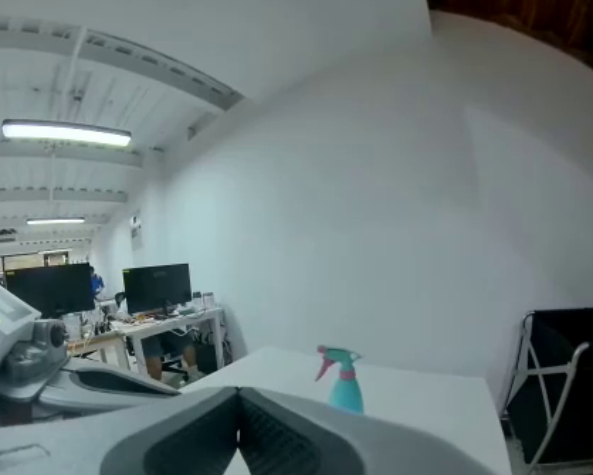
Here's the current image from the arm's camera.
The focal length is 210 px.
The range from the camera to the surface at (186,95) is 151 cm.
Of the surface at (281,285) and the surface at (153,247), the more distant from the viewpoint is the surface at (153,247).
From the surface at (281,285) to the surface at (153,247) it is 167 cm.
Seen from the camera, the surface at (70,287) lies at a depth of 85 cm.
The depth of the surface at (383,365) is 117 cm.
